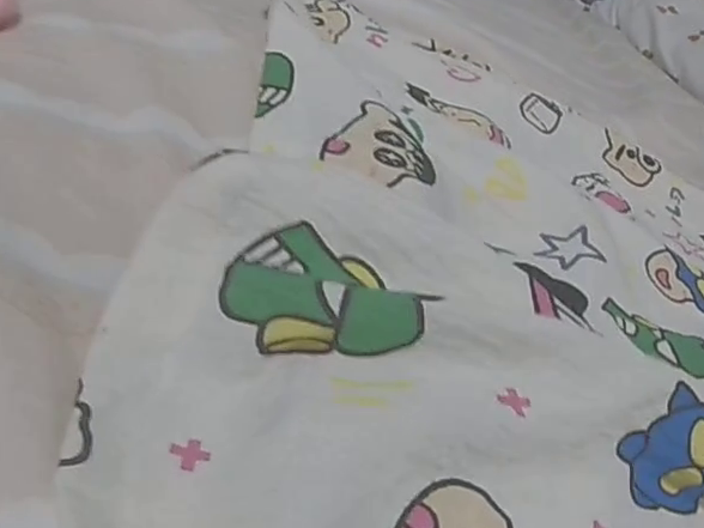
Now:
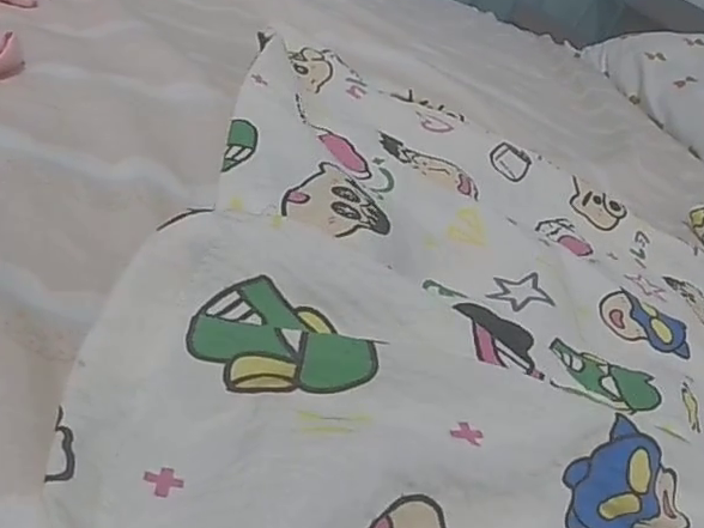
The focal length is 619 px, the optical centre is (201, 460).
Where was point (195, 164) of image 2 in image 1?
[213, 116]
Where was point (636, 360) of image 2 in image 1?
[686, 324]
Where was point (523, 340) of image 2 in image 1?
[578, 299]
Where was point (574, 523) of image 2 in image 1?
[640, 498]
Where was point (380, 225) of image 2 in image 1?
[425, 174]
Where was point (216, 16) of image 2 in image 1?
out of view
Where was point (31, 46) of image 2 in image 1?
out of view
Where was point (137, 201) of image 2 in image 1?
[152, 156]
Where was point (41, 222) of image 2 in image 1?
[47, 180]
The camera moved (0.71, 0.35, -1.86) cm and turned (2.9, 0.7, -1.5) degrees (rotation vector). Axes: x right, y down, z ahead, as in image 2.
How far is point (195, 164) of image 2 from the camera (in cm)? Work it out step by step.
In image 1: (213, 116)
Lens distortion: too large to triangulate
Depth by eye ~ 22.6 cm
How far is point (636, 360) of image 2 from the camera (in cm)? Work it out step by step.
In image 1: (686, 324)
Lens distortion: too large to triangulate
Depth by eye ~ 23.6 cm
